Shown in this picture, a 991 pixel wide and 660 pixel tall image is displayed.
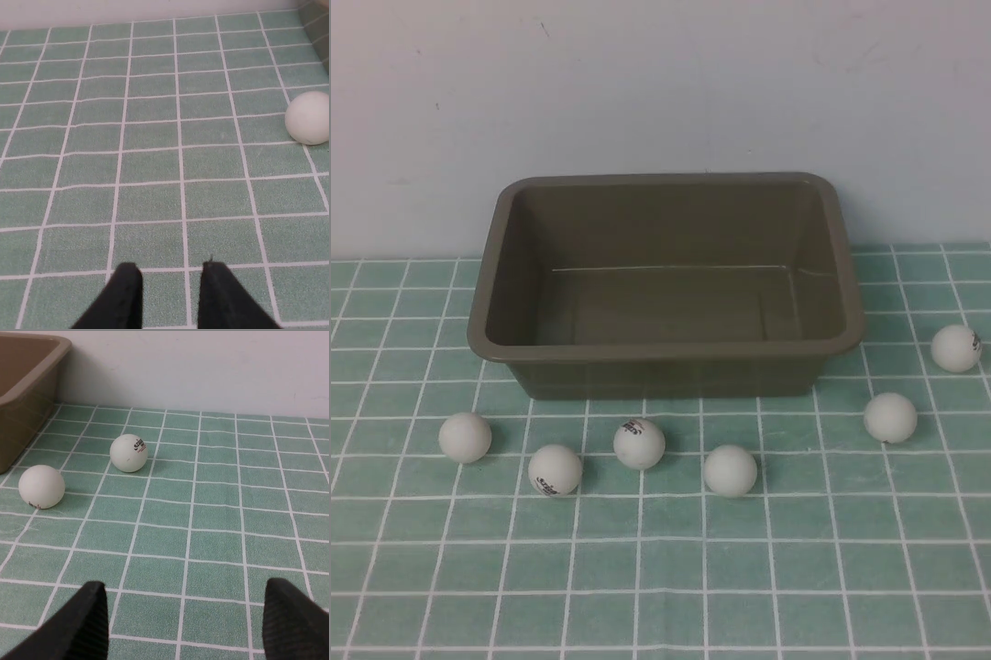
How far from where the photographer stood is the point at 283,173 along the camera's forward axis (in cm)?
34.6

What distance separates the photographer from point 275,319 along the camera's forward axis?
10.15 inches

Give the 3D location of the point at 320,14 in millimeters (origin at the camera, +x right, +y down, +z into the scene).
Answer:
(135, -130, 415)

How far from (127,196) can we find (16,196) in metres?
0.082

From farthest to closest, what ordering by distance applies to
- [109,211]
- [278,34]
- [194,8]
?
[194,8], [278,34], [109,211]

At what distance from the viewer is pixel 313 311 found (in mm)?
260

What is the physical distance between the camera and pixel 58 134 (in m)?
0.400

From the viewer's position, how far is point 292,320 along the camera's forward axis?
0.257m

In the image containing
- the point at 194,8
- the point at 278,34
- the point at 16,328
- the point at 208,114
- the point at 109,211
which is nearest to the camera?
the point at 16,328

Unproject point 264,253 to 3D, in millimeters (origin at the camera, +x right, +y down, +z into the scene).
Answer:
(62, 56, 292)

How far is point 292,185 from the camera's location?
0.335 metres

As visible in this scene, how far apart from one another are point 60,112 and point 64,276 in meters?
0.183

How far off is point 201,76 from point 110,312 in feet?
1.274

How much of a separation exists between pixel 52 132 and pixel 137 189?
10.7 cm

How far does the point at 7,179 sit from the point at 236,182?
17.3 centimetres

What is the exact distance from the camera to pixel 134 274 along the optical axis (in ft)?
0.348

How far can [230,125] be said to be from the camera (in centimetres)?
39.5

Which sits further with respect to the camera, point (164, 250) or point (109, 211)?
point (109, 211)

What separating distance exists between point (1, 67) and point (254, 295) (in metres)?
0.363

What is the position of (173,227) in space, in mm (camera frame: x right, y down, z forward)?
(6, 42, 313)

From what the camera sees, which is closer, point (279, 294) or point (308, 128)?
point (279, 294)

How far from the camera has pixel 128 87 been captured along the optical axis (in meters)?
0.452

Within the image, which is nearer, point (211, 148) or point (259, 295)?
point (259, 295)
